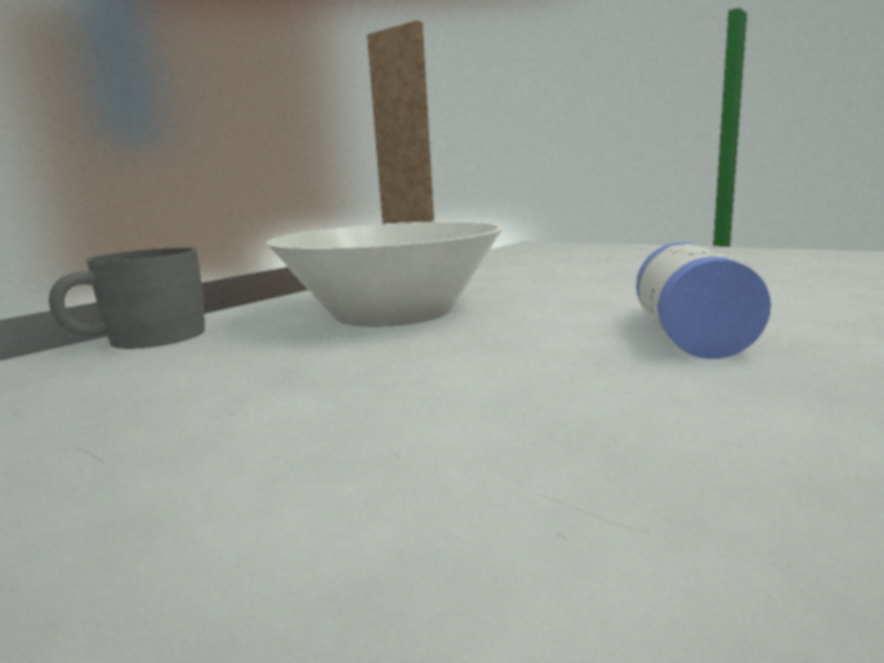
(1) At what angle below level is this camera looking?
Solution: 15 degrees
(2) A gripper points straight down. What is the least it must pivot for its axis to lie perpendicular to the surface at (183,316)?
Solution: 85 degrees
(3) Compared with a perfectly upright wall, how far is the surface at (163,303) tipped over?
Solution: 3 degrees
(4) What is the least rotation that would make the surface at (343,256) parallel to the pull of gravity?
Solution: 34 degrees
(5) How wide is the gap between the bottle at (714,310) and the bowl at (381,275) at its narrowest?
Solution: 112 mm
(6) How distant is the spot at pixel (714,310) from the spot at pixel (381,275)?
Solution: 223 mm
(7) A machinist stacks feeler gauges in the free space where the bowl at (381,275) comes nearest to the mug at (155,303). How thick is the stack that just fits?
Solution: 56 mm
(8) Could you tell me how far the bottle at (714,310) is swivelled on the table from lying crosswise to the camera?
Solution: 82 degrees
